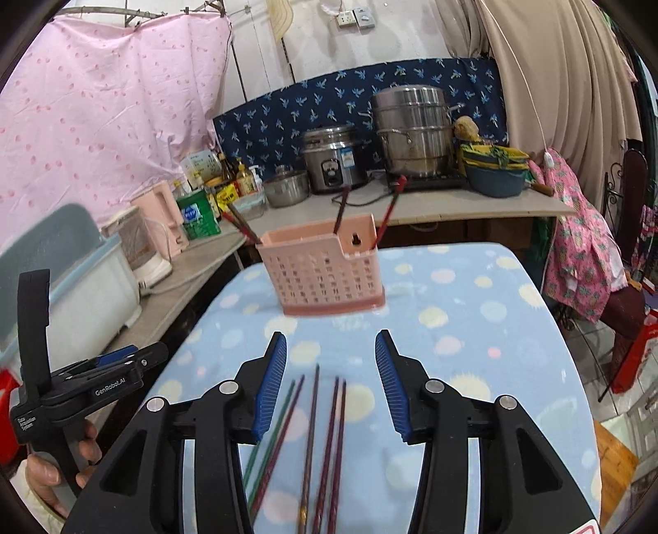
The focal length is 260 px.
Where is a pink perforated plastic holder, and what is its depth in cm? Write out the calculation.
Position in the image: (320, 271)
Edges: (270, 277), (378, 259)
Size in pixels = √((378 − 270)² + (277 − 259)²) = 109 px
Actual size ≈ 17.9 cm
Distance from the camera = focal length × actual size ÷ size in pixels = 260 × 17.9 ÷ 109 = 42.7 cm
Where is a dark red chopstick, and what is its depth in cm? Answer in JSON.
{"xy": [332, 414], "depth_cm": 27.6}
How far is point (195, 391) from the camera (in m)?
0.343
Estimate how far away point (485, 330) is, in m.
0.317
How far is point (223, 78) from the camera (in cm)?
99.4
